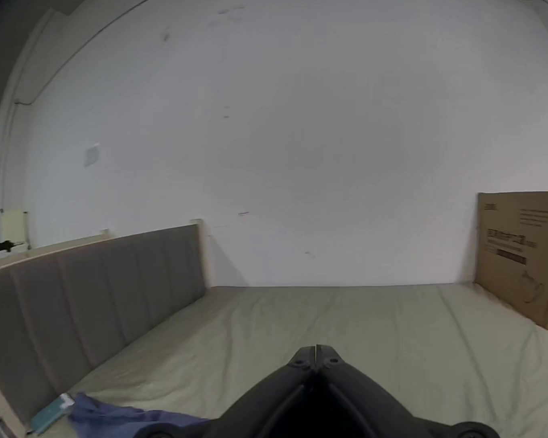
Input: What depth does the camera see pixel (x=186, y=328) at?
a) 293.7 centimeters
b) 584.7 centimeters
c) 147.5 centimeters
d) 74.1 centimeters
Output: d
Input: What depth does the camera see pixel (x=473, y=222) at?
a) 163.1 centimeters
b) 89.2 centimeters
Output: b
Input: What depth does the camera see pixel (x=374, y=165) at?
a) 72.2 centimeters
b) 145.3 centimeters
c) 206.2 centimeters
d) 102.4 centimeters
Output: d
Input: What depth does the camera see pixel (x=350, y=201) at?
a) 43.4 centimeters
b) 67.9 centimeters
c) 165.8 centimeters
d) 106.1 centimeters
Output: d
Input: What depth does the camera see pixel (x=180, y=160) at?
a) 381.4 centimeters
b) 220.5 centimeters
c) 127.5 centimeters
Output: c
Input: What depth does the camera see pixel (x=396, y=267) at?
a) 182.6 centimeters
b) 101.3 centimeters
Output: b
